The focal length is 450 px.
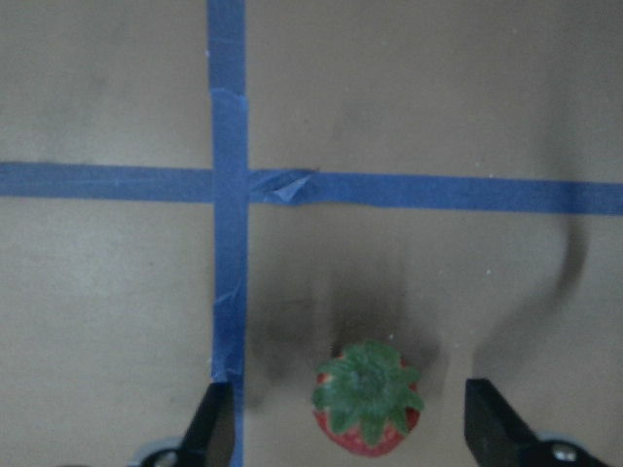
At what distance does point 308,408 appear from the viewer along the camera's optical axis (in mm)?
153

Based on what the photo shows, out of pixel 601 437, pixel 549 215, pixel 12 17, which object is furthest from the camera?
pixel 601 437

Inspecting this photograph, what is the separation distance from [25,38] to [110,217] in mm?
52

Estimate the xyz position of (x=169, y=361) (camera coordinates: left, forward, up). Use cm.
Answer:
(4.6, 14.6, -4.1)

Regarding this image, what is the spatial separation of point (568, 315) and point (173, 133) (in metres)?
0.136

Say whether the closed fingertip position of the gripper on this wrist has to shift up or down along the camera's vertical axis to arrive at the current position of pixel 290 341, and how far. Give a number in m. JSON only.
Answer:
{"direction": "up", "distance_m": 0.023}

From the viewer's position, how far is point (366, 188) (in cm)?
13.4

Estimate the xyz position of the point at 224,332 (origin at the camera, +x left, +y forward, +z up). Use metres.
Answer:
(0.028, 0.144, -0.031)

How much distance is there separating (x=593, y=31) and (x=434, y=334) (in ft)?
0.327

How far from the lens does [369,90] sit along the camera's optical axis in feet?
0.415

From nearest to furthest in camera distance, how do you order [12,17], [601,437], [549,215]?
[12,17]
[549,215]
[601,437]

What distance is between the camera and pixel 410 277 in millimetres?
142

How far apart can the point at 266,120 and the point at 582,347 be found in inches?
5.02

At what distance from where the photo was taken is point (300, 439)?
15.6 centimetres

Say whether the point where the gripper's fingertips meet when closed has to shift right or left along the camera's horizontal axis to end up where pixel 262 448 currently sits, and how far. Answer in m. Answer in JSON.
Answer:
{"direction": "left", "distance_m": 0.030}

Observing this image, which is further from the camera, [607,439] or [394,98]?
[607,439]

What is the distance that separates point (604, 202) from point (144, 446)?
6.65 inches

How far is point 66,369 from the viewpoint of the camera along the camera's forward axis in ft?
0.477

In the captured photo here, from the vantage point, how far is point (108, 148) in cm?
12.8

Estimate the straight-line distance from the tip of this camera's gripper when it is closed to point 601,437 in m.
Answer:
0.093

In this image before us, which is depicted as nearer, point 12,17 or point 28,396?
point 12,17

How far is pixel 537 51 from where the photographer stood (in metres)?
0.126

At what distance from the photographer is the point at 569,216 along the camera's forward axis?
0.455 feet

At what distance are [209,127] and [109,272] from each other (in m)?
0.054

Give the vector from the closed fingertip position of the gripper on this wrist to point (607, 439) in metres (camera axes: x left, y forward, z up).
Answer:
(-0.094, 0.001, -0.016)

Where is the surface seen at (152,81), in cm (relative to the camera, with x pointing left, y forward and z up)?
(4.4, 12.4, 4.2)
